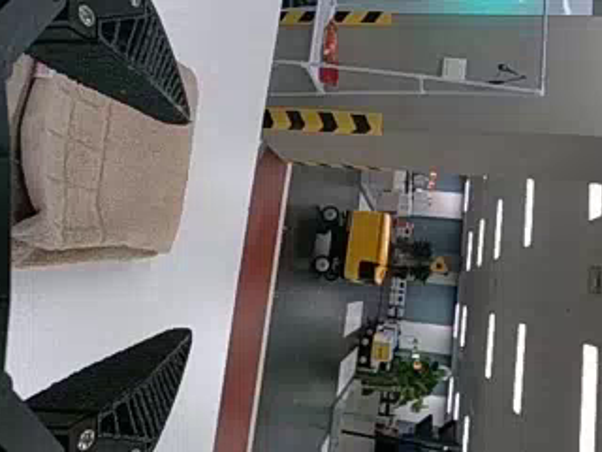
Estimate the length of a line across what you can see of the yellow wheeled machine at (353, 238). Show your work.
Physical size ≈ 73.8 cm
Edges: (348, 280), (357, 211)
Apparent size = √((357 − 348)² + (280 − 211)²) = 70 px
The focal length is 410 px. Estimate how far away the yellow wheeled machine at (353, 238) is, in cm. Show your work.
Depth = focal length × physical size ÷ apparent size = 410 × 73.8 ÷ 70 = 432.3 cm
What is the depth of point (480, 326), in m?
9.655
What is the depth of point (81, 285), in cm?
33.0
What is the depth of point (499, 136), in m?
2.203
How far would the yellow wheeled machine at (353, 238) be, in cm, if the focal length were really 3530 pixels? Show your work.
Depth = focal length × physical size ÷ apparent size = 3530 × 73.8 ÷ 70 = 3721.6 cm
